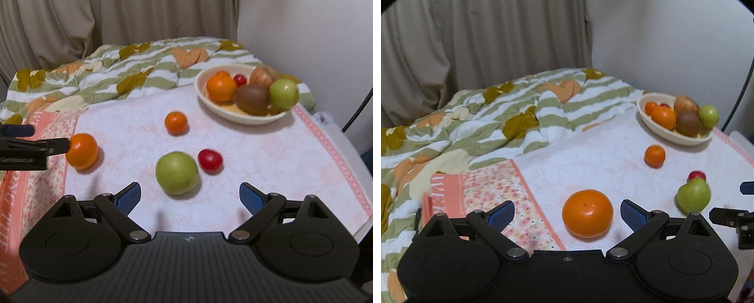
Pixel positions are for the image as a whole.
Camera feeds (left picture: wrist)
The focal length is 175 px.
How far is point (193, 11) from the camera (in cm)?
111.4
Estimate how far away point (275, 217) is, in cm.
6.9
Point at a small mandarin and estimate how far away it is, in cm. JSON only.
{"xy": [176, 123], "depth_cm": 26.8}
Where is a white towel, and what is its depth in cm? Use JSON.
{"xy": [256, 168], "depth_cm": 23.9}
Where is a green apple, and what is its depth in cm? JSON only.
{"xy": [176, 172], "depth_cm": 19.0}
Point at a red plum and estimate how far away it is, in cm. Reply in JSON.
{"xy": [209, 161], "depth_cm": 22.6}
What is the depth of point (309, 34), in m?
0.577
